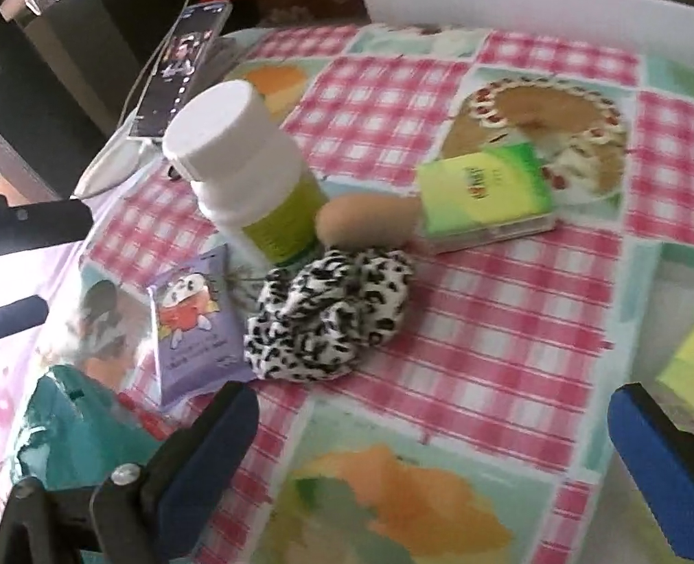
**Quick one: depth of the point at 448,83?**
10.7 inches

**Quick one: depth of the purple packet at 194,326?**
9.1 inches

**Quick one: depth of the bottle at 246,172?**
7.0 inches

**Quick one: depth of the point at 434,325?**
7.7 inches

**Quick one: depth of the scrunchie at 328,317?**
7.2 inches

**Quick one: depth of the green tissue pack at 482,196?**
7.6 inches

